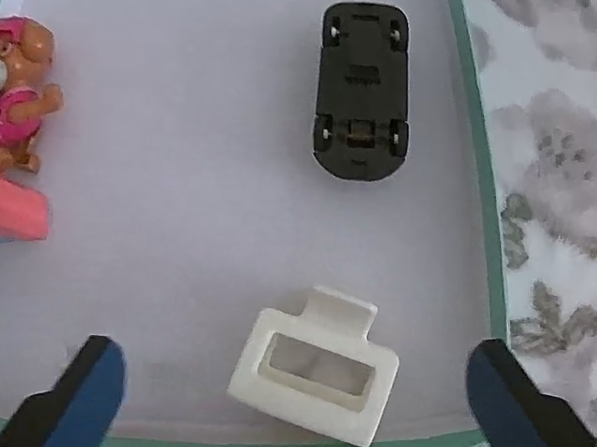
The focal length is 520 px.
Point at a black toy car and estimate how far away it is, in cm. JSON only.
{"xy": [365, 88], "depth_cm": 18.8}
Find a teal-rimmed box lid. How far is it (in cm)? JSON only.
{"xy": [464, 48], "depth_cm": 18.9}
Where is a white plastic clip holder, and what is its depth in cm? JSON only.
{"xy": [314, 376], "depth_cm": 17.1}
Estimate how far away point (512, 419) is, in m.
0.082
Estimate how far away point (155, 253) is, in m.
0.206
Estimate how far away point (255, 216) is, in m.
0.205
